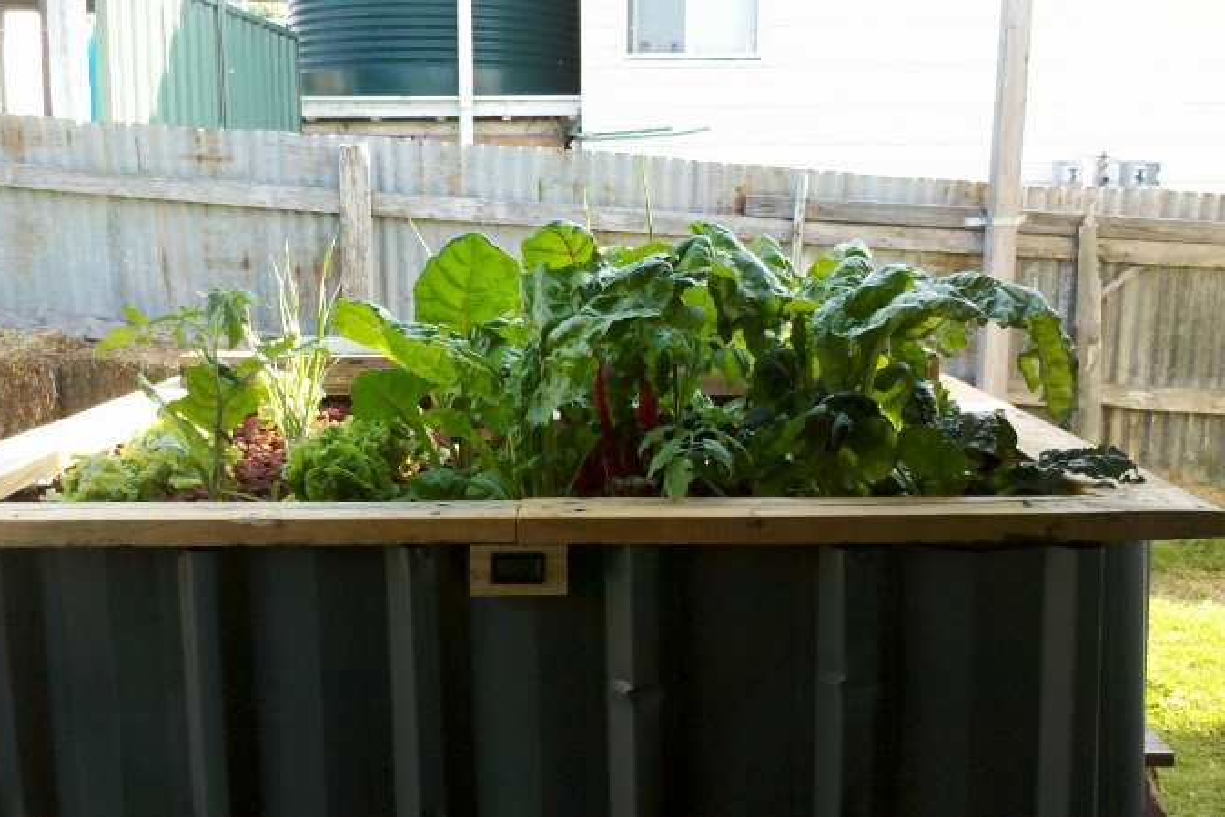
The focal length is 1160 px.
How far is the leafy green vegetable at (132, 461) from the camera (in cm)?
134.0
